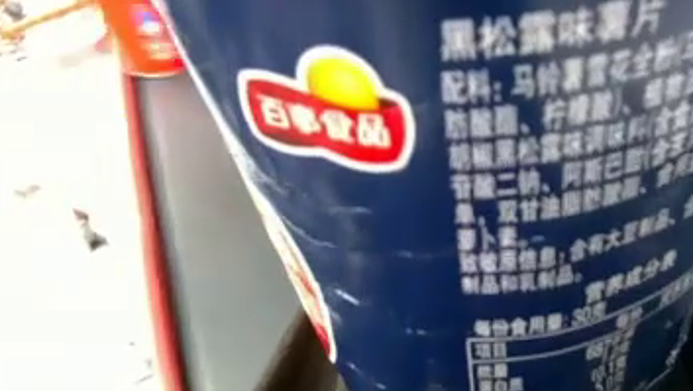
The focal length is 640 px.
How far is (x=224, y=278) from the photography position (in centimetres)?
32.0

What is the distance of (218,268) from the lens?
0.325m

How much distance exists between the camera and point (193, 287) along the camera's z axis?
12.55 inches

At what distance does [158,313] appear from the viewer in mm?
312

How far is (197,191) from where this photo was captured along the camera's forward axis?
371 mm

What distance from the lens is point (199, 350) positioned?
291 millimetres
